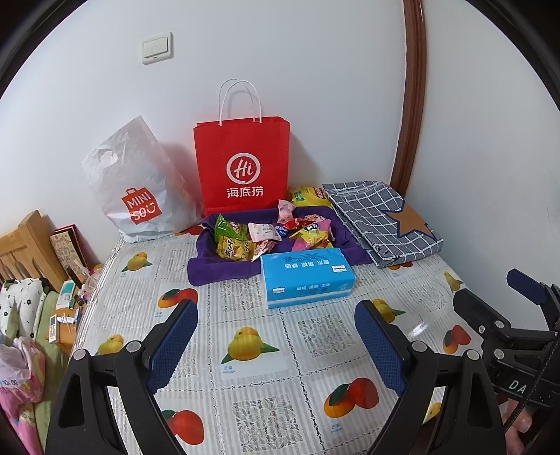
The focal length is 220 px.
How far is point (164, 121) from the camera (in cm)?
46.6
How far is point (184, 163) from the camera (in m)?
0.56
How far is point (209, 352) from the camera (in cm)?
28.7
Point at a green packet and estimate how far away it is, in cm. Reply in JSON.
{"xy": [232, 229], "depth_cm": 47.5}
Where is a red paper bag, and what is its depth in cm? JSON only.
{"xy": [242, 155], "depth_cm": 48.7}
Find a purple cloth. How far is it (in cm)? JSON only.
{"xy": [205, 269], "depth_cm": 39.4}
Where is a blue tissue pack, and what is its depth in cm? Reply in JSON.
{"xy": [312, 275], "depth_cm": 34.9}
